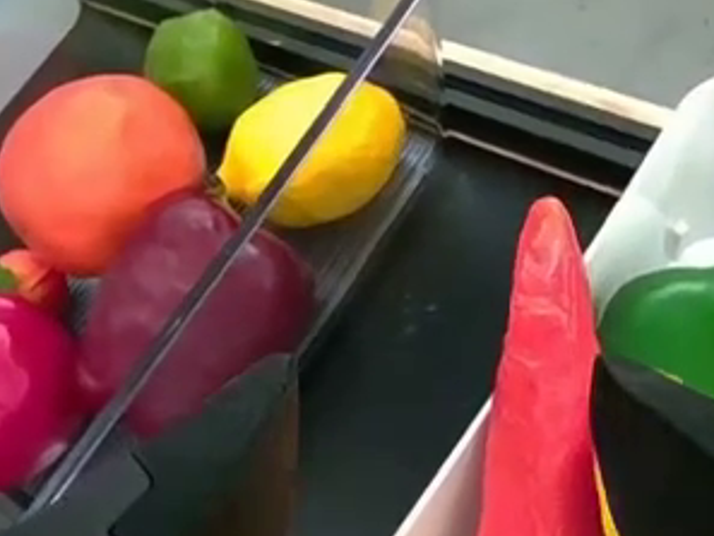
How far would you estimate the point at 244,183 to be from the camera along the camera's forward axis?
0.282 metres

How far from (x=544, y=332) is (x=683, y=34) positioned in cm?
134.5

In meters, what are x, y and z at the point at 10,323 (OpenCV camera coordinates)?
(-0.112, 0.018, 0.258)

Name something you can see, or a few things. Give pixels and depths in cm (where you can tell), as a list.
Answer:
- lemon (318,157)
- dark red apple (183,301)
- long red chili (537,465): 16.9 cm

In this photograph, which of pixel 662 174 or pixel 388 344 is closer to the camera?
pixel 662 174

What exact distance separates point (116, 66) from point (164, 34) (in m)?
0.074

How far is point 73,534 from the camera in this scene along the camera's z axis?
61 millimetres

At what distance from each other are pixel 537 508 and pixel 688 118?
0.111 meters

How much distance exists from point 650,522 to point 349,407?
0.639 ft

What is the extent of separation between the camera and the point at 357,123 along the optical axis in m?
0.281

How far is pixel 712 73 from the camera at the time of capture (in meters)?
1.278

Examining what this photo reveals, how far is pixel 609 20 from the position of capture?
137.8cm

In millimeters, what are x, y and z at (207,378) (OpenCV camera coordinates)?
(-46, 34, 244)

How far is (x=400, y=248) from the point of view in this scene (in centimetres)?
30.4

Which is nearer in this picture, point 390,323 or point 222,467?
point 222,467

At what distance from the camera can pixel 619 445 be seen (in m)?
0.097

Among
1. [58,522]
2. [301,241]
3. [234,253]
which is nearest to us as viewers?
[58,522]

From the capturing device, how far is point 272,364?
0.104 meters
